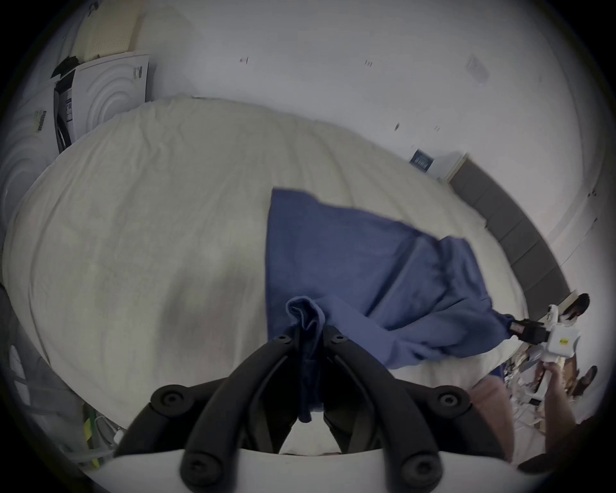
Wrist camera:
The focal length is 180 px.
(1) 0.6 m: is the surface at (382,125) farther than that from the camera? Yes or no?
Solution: Yes
